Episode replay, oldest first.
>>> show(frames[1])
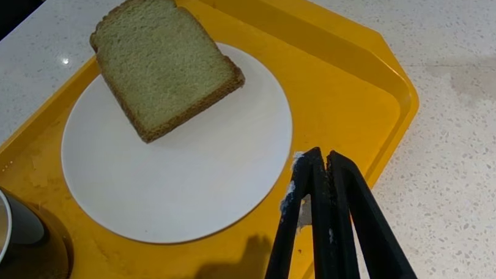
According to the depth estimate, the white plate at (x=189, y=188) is 13.4 inches from the camera.
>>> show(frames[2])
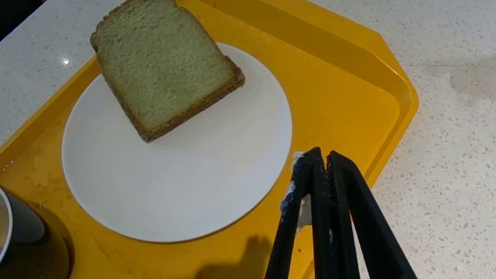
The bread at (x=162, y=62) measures 4.0 inches across.
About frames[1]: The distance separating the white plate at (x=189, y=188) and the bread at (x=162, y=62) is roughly 4.6 inches.
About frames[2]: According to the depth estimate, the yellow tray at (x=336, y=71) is 15.6 inches from the camera.
